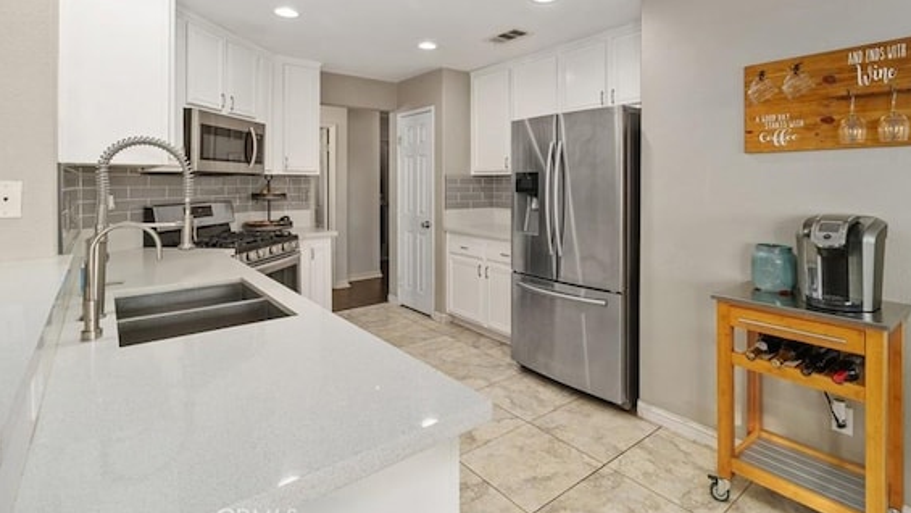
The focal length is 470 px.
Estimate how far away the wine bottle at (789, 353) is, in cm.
183.1
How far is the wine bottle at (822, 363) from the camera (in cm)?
177.3
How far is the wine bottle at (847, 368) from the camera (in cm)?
169.4
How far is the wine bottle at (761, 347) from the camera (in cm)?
189.0
